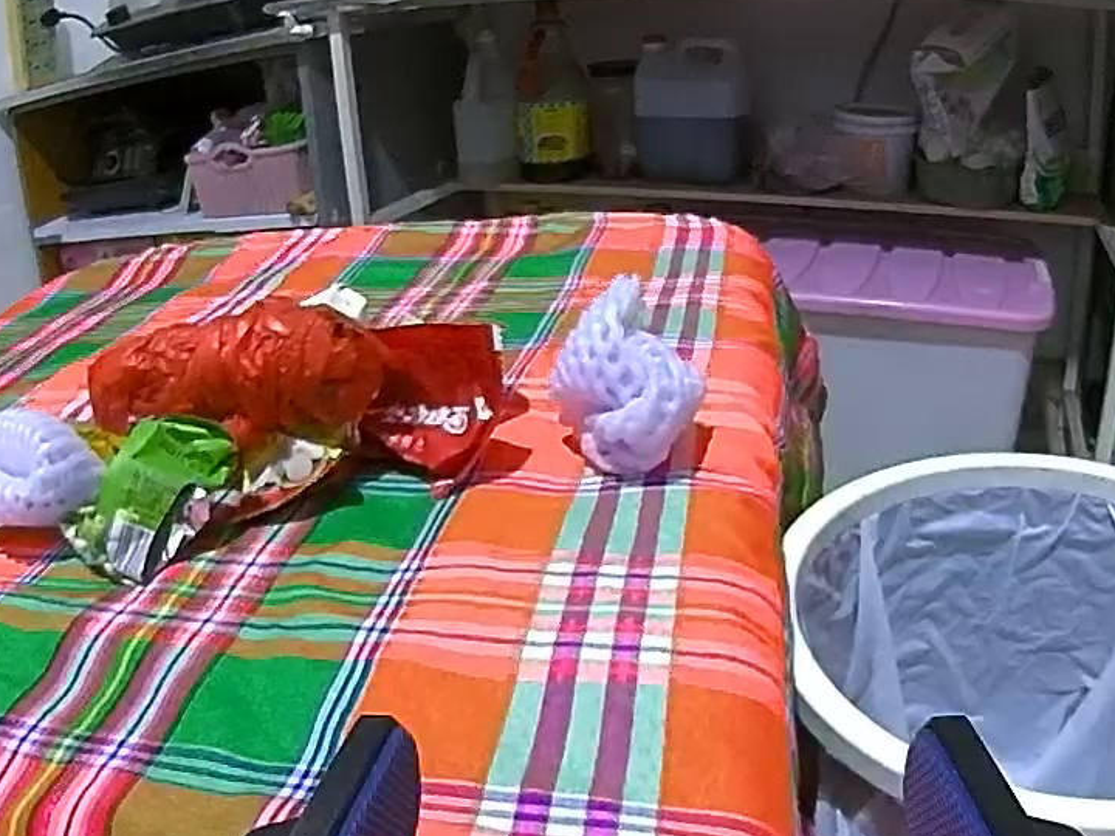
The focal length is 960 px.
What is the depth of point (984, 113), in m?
1.18
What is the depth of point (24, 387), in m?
0.49
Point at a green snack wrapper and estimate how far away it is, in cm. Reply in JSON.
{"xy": [158, 488], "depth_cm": 30.9}
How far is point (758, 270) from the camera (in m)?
0.59
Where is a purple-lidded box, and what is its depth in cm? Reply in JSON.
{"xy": [917, 341], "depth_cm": 111.6}
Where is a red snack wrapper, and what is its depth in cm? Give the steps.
Location: (437, 395)
Edges: (430, 324), (436, 477)
Size in the image = √((436 − 430)² + (477 − 324)²) = 153 px
True size ≈ 5.9 cm
Distance = focal length × true size ÷ size in the image = 960 × 5.9 ÷ 153 = 37.0 cm
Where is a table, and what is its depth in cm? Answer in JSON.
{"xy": [631, 697], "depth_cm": 25.5}
